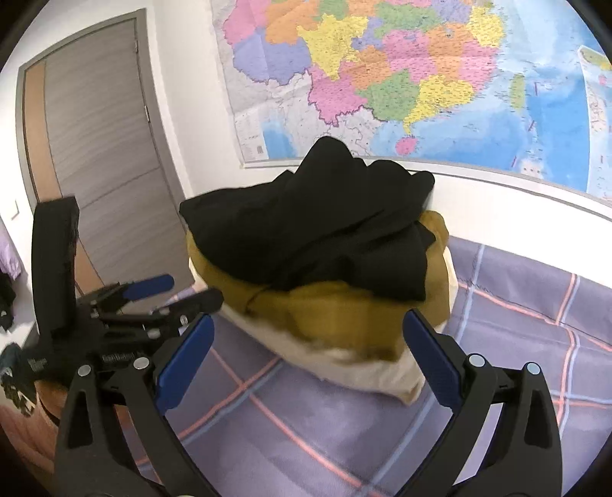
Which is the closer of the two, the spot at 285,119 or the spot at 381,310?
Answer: the spot at 381,310
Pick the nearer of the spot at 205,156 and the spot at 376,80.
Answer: the spot at 376,80
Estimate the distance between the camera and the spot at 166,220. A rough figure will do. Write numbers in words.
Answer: one hundred seventeen centimetres
